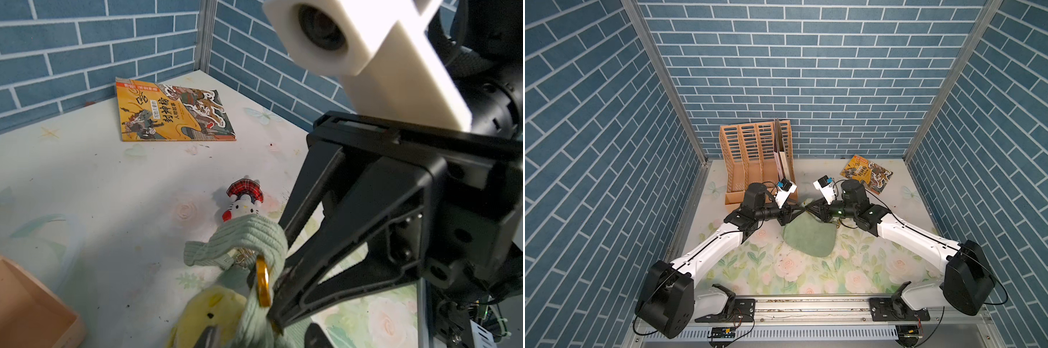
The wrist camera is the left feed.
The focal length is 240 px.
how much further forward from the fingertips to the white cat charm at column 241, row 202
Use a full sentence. The gripper's remaining advance to be level with the white cat charm at column 241, row 202 is 27.2 centimetres.
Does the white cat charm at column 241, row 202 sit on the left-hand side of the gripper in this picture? yep
